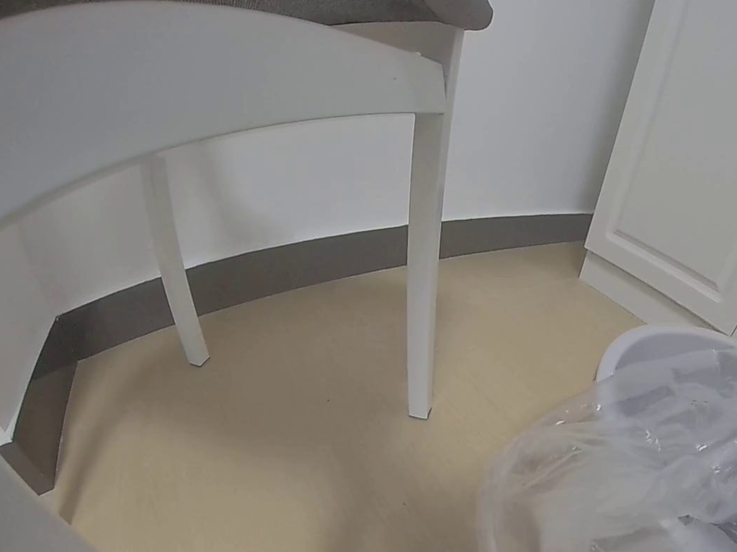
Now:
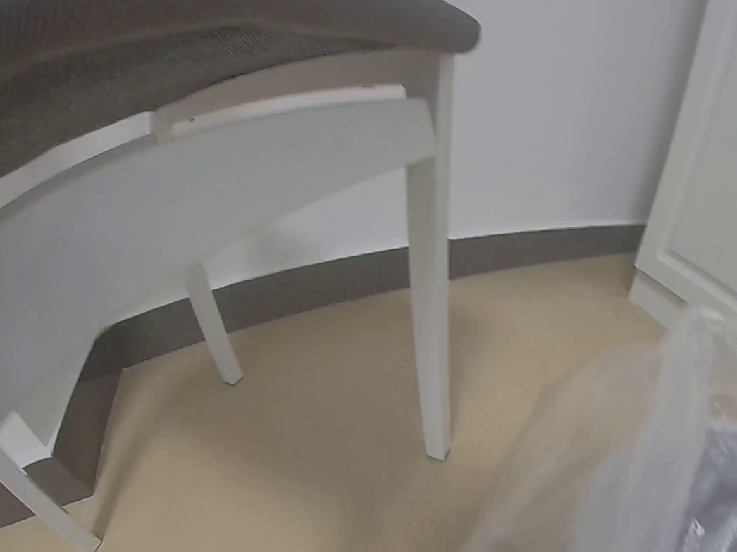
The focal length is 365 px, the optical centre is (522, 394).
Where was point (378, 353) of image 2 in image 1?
[348, 329]
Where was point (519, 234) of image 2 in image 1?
[475, 220]
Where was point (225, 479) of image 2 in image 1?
[201, 455]
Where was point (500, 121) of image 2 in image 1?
[460, 112]
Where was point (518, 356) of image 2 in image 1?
[484, 328]
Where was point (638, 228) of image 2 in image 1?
[585, 216]
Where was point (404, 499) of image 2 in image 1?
[392, 456]
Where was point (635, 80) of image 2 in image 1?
[582, 78]
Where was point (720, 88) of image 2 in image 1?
[662, 83]
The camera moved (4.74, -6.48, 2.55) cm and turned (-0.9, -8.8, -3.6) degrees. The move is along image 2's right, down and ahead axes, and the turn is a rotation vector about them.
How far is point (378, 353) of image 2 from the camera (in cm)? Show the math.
Match in image 1: (348, 329)
Lens distortion: too large to triangulate
Estimated depth ≈ 58.0 cm
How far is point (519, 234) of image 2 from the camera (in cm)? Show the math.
Match in image 1: (475, 220)
Lens distortion: too large to triangulate
Estimated depth ≈ 78.8 cm
